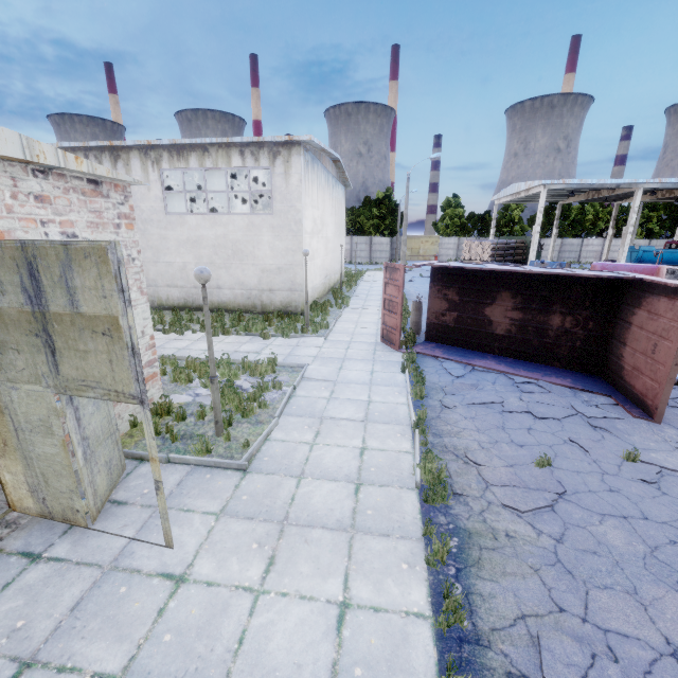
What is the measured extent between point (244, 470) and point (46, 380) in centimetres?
327

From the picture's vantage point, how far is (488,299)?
1138 centimetres

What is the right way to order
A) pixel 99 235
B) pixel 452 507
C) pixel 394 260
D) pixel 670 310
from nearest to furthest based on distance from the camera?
pixel 452 507, pixel 99 235, pixel 670 310, pixel 394 260

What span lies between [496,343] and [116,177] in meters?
11.3

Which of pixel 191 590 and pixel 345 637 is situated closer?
pixel 345 637

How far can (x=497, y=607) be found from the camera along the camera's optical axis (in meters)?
3.87

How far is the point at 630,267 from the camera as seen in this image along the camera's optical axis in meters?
10.5

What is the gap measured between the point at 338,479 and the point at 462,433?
3012 millimetres

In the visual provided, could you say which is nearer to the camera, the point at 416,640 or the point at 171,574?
the point at 416,640

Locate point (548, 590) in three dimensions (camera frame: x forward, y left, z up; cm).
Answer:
(406, -250, -301)

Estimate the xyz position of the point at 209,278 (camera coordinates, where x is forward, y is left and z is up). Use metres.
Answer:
(6.10, 2.33, 1.10)

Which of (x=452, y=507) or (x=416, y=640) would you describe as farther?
(x=452, y=507)

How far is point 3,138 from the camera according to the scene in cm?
445

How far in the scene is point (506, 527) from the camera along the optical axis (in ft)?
16.2

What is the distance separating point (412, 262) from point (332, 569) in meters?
51.8

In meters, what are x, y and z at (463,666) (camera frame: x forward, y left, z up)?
(3.33, -1.22, -3.22)

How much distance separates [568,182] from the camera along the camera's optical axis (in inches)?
1043

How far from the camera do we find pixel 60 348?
3.84 m

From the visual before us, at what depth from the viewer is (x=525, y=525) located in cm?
496

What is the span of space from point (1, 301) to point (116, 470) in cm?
304

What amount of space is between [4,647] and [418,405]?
7.50 m

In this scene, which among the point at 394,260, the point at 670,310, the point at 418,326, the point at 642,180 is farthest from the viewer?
the point at 394,260

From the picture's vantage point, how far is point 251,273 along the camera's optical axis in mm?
17188
